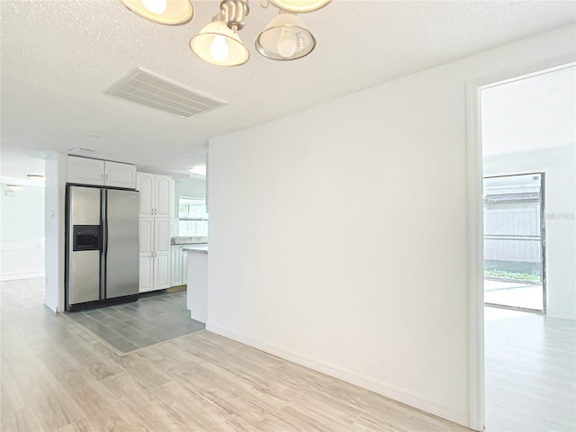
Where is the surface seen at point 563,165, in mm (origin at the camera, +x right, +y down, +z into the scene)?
(4068, -750, 4348)

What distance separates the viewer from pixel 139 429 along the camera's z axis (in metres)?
1.89

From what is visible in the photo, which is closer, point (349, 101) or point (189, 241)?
point (349, 101)

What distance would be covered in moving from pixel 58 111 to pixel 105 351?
8.03ft

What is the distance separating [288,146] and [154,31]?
155 centimetres

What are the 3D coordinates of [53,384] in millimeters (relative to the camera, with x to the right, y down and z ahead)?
(-1929, 1388, 2426)

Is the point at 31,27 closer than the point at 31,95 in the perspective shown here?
Yes

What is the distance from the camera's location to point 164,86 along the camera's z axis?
2291mm

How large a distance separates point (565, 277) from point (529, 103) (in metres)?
2.99

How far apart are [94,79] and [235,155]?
1.57 meters

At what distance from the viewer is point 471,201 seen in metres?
1.93

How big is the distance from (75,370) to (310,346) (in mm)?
2151

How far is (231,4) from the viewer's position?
1083 mm

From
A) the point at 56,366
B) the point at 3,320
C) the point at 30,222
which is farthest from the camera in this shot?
the point at 30,222

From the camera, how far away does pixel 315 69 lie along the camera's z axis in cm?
208

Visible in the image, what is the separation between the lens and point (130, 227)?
5156mm

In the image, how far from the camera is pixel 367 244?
2389 millimetres

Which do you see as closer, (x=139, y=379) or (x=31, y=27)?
(x=31, y=27)

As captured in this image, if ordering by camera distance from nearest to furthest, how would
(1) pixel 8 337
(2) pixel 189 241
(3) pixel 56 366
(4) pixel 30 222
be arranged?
(3) pixel 56 366 < (1) pixel 8 337 < (2) pixel 189 241 < (4) pixel 30 222

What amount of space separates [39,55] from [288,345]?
9.79 ft

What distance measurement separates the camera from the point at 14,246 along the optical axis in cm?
729

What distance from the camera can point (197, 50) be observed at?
3.94 ft

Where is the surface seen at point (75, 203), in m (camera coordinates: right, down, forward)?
(-3.27, -0.19, 4.53)
